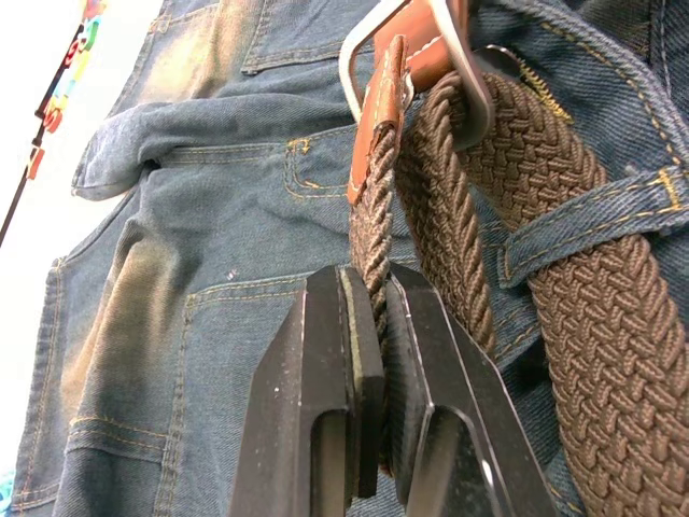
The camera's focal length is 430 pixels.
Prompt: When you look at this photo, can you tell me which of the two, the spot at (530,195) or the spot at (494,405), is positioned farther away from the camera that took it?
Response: the spot at (530,195)

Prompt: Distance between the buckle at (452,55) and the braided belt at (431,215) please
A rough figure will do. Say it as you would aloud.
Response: four centimetres

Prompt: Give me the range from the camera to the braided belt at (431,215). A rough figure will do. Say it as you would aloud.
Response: ten centimetres

